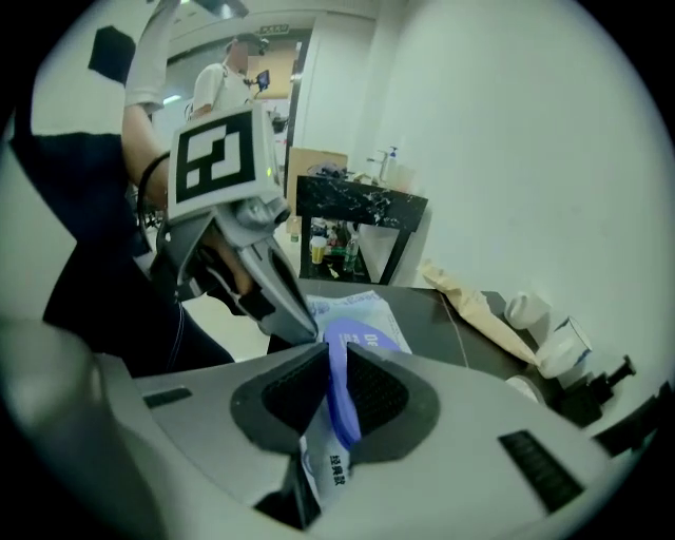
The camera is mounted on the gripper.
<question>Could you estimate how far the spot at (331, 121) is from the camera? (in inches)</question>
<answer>Approximately 50.9in.</answer>
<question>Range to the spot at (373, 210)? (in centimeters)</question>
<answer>Approximately 57.1cm.</answer>
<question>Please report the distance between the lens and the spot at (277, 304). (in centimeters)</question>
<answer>Approximately 10.9cm.</answer>
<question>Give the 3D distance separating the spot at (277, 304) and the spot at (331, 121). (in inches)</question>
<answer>Approximately 76.3in.</answer>
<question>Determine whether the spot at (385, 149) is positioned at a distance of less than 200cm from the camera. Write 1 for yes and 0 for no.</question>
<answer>1</answer>
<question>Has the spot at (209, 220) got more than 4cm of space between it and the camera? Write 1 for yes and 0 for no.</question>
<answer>1</answer>
